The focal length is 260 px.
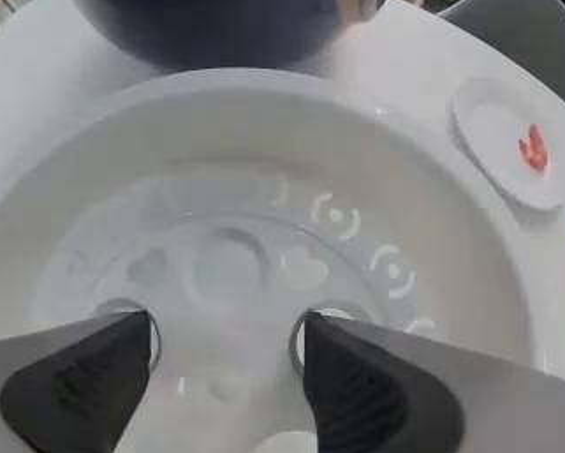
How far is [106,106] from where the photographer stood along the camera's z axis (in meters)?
0.078

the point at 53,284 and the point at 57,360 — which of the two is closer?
the point at 57,360

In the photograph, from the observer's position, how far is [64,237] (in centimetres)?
8.6

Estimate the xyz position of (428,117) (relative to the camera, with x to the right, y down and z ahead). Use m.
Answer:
(0.116, -0.081, 0.191)

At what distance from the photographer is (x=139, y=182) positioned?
0.307 feet

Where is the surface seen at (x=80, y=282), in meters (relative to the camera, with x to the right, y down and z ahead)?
(-0.079, 0.025, 0.089)

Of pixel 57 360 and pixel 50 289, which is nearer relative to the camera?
pixel 57 360

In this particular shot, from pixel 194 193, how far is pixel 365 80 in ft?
0.554

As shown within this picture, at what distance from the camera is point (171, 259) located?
0.097m

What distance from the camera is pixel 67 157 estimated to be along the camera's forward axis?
77 mm

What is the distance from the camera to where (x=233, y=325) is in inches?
3.89

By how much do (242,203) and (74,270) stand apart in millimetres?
73

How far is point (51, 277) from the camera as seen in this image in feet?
0.279

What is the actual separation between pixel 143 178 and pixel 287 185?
0.186 feet

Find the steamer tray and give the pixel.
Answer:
(226, 259)

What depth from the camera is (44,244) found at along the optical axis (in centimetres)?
8.2
